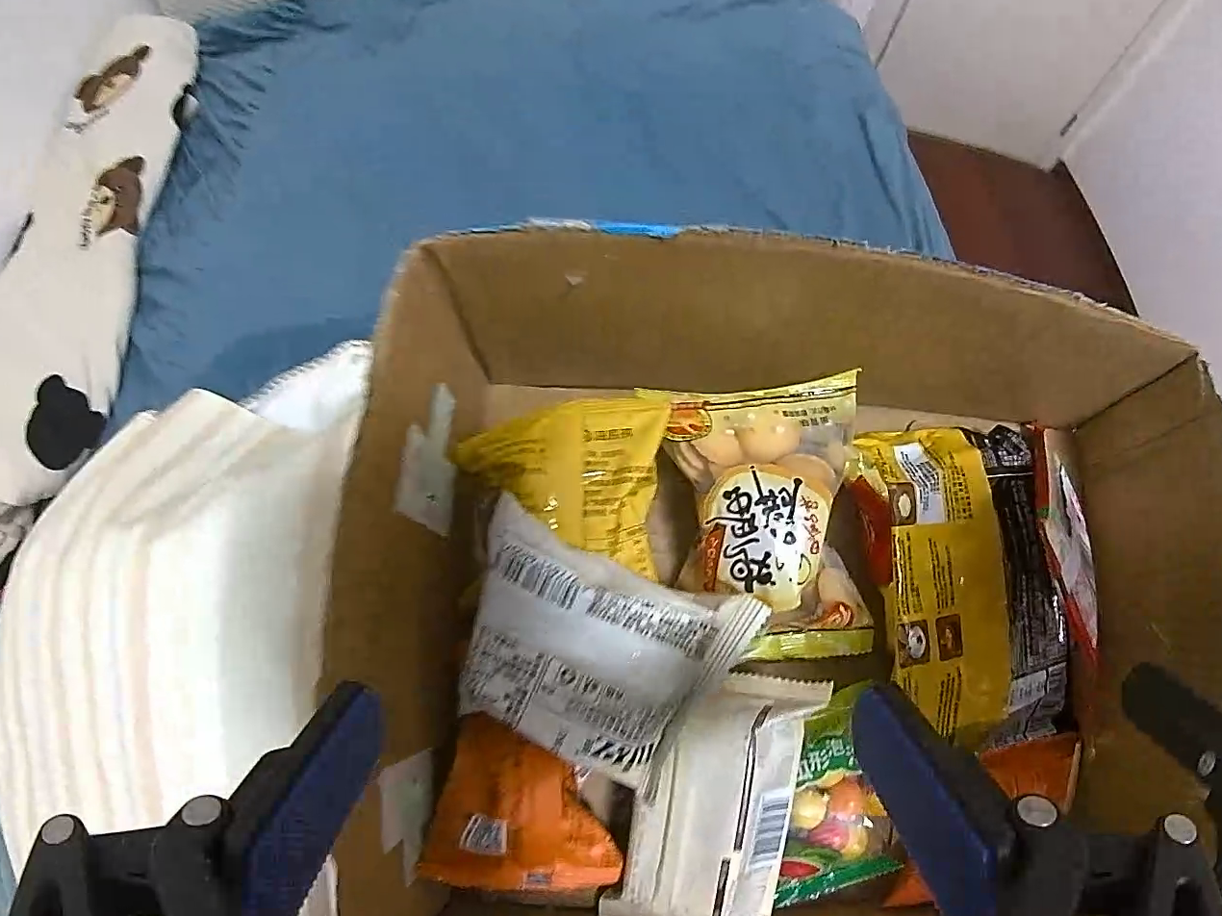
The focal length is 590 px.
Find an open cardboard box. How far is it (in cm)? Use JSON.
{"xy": [394, 451], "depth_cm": 18.8}
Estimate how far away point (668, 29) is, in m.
0.896
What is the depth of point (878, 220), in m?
0.677
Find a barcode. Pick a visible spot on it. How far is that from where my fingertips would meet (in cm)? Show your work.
Where the fingertips would meet: at (607, 662), depth ≈ 13.1 cm
Barcode: at (541, 573), depth ≈ 19.5 cm
Forward = object depth − fingertip depth = 19.5 − 13.1 = 6.4 cm
Right of the fingertips ≈ -2.2 cm
Down from the fingertips ≈ -1.3 cm
Distance = √(forward² + right² + down²) = √(6.4² + (-2.2)² + (-1.3)²) = 6.9 cm
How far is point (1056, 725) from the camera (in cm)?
21.4
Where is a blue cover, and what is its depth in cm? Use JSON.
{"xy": [514, 140], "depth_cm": 80.6}
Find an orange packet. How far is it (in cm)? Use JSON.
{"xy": [505, 815], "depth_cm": 19.6}
